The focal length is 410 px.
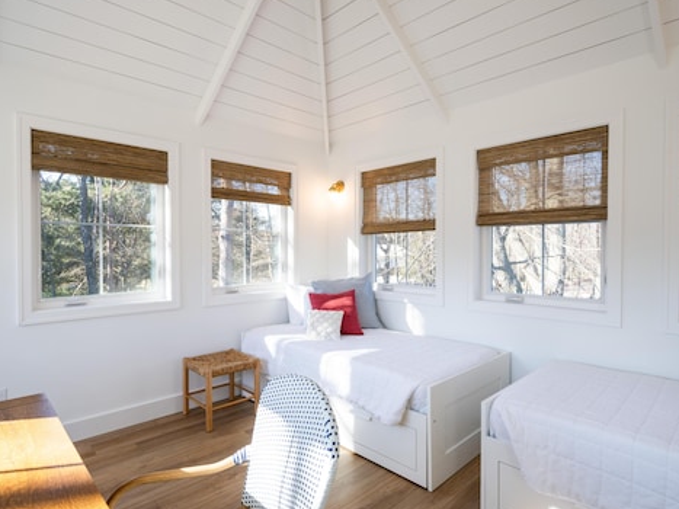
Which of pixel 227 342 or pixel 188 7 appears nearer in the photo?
pixel 188 7

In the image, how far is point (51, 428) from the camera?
1313 millimetres

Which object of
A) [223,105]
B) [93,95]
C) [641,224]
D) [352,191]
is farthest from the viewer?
[352,191]

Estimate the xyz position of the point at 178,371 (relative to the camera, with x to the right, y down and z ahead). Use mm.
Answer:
(-1270, 927, 3222)

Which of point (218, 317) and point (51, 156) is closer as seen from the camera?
point (51, 156)

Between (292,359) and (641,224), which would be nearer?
(641,224)

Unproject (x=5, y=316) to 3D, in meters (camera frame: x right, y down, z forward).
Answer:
(-2.03, 0.38, 2.50)

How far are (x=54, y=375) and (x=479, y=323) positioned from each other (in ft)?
9.64

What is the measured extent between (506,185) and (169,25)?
2504mm

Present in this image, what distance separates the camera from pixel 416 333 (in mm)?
3442

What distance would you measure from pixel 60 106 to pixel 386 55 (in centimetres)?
225

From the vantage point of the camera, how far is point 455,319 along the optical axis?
3198 millimetres

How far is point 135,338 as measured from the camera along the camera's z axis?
9.87ft

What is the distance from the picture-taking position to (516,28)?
2571 millimetres

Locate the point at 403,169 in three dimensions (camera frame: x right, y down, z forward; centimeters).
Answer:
(56, -73, 359)

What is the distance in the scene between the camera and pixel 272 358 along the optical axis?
317cm

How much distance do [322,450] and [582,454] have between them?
4.03 ft

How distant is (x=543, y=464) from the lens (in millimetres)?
1731

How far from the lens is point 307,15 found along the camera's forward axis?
10.0 ft

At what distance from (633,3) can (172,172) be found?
3073 mm

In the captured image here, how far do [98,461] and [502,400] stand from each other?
240 centimetres

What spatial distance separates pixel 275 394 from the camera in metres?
1.29

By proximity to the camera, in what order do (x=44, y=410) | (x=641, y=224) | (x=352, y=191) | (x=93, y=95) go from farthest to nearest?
(x=352, y=191) > (x=93, y=95) > (x=641, y=224) > (x=44, y=410)
